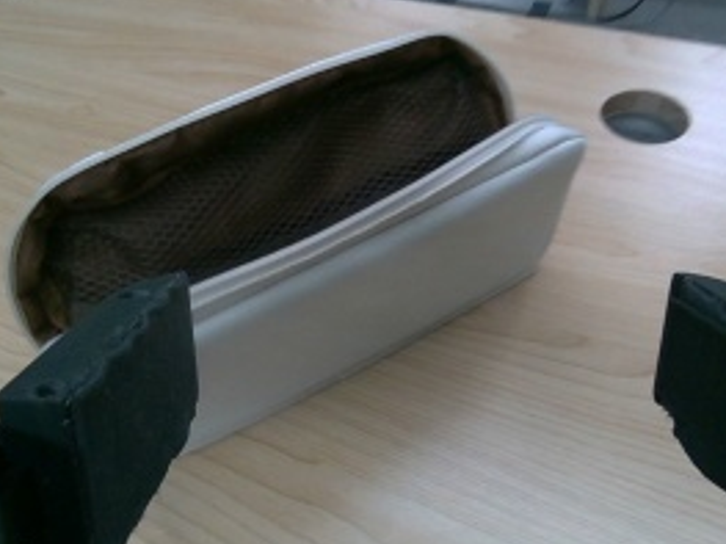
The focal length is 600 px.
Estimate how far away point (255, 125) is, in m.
0.222
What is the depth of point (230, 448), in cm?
25.3
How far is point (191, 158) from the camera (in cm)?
21.6
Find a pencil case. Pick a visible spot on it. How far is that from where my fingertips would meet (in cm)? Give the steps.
Where the fingertips would meet: pixel (424, 302), depth ≈ 11.2 cm
Pencil case: pixel (346, 197), depth ≈ 24.1 cm
Ahead = object depth - fingertip depth = 24.1 - 11.2 = 12.9 cm
Right of the fingertips ≈ -2.1 cm
Down from the fingertips ≈ -3.4 cm
Distance = √(ahead² + right² + down²) = √(12.9² + (-2.1)² + (-3.4)²) = 13.5 cm
